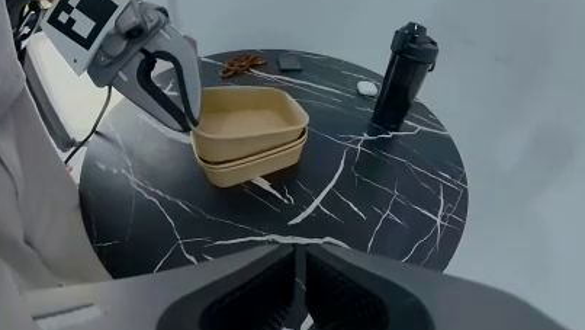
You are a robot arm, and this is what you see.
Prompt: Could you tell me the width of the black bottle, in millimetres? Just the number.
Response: 72

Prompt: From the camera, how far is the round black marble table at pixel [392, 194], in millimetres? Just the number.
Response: 325

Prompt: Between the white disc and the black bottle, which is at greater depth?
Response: white disc

